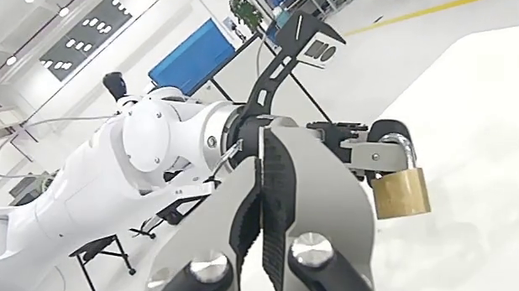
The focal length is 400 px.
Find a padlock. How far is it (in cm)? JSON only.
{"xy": [401, 190], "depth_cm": 29.8}
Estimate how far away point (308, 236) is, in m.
0.09
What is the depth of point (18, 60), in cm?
575.1
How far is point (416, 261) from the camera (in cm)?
34.8
